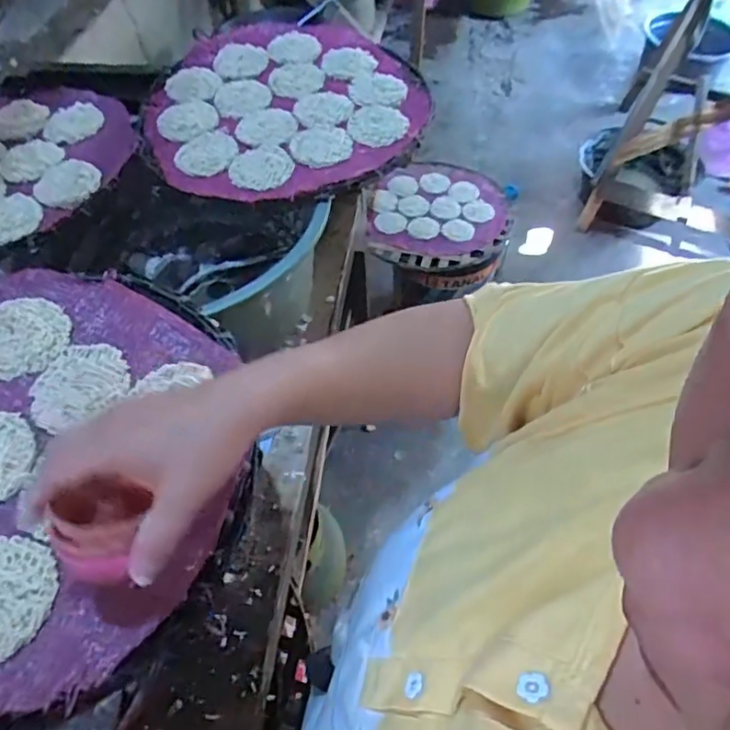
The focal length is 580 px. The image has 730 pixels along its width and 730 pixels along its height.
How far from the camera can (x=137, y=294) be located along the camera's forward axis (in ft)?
1.699

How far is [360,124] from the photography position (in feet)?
2.504

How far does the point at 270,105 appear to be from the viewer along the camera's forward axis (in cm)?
80.8

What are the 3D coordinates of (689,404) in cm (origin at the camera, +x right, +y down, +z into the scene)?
(7.2, 0.9, 13.0)

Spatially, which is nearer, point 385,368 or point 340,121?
point 385,368

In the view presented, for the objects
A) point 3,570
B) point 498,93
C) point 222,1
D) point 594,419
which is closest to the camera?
point 594,419

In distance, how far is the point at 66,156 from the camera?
0.750 metres

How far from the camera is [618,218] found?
190.5cm

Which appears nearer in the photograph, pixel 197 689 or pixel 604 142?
pixel 197 689

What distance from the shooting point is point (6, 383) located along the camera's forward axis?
47.9 cm

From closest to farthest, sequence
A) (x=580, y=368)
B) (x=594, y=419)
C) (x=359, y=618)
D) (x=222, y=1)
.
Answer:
(x=594, y=419)
(x=580, y=368)
(x=359, y=618)
(x=222, y=1)

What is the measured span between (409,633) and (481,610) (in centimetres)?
5.2

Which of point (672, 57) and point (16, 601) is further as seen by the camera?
point (672, 57)

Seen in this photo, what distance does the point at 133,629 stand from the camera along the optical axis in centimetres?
36.3

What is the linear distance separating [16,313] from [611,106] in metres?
2.554

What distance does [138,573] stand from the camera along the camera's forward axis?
0.321 metres

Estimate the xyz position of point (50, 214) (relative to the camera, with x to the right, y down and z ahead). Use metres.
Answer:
(-0.374, -0.179, 0.694)

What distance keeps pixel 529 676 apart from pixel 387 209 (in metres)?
1.367

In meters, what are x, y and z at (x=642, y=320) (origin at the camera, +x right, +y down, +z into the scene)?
(0.134, -0.022, 0.283)

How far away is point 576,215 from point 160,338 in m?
1.821

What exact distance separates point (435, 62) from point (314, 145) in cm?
209.2

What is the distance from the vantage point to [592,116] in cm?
242.8

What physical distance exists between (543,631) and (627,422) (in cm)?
9.7
